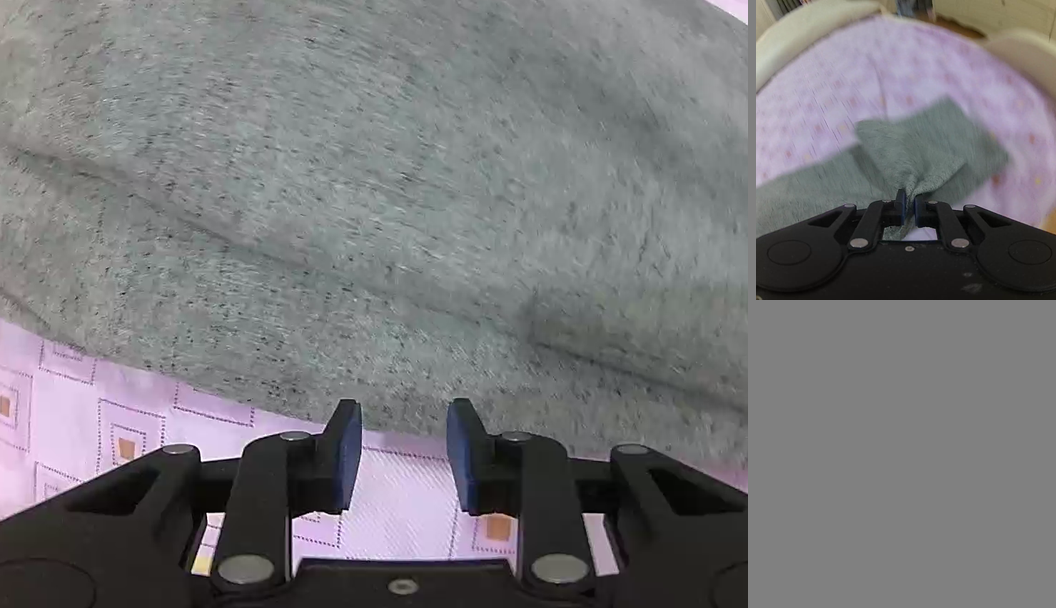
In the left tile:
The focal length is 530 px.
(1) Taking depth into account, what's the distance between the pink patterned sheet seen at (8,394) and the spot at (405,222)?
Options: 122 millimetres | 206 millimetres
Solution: 206 millimetres
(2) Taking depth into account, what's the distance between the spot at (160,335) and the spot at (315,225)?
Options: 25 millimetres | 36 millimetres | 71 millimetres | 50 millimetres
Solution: 71 millimetres
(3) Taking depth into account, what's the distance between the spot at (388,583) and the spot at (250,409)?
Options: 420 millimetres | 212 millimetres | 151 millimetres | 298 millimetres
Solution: 151 millimetres
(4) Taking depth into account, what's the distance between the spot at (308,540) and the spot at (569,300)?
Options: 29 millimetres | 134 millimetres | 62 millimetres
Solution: 134 millimetres
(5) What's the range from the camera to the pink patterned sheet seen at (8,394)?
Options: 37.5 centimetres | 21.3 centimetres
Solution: 21.3 centimetres
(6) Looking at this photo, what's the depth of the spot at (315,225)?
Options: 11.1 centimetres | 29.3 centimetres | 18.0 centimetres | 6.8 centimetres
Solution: 18.0 centimetres
